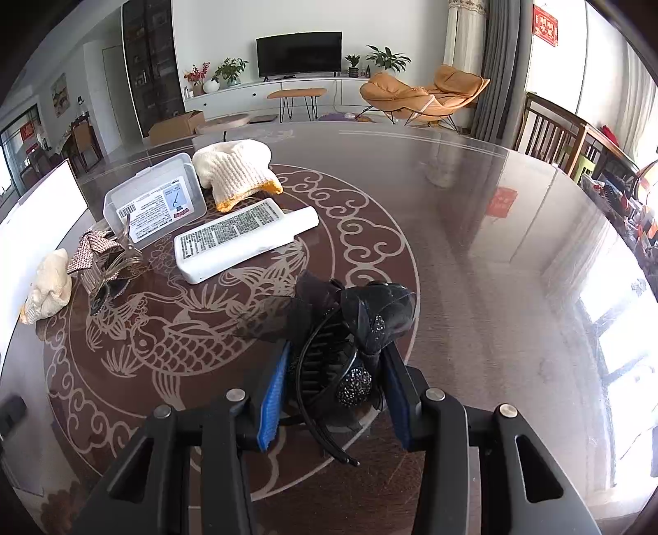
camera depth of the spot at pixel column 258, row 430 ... 62 mm
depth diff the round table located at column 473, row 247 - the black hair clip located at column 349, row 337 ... 80 mm
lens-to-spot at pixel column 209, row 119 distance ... 2192 mm
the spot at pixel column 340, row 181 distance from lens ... 241 mm
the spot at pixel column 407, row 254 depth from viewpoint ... 175 mm
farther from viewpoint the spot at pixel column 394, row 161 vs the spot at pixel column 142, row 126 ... the spot at pixel column 142, row 126
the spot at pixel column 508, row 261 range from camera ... 173 mm
